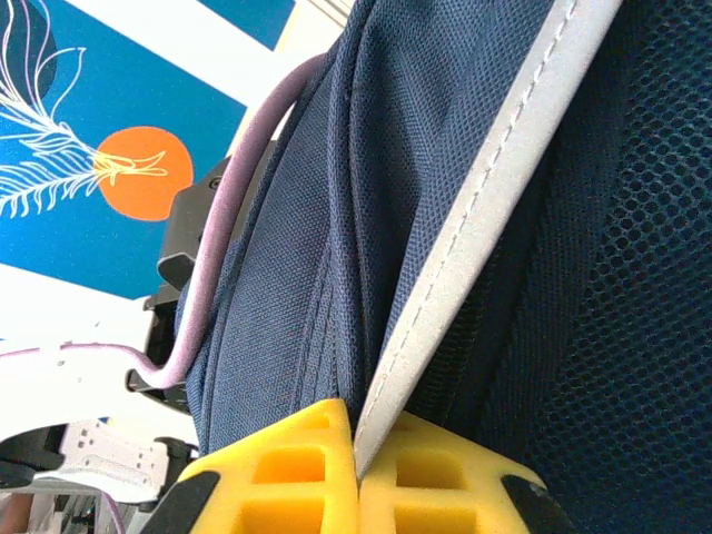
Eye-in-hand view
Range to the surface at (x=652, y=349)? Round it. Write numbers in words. Nine centimetres.
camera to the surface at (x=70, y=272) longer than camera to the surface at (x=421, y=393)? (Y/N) Y.
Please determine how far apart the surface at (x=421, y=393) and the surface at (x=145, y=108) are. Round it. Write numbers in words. Seventy-eight centimetres.
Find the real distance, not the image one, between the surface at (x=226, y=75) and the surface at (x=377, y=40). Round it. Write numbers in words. Seventy-six centimetres.
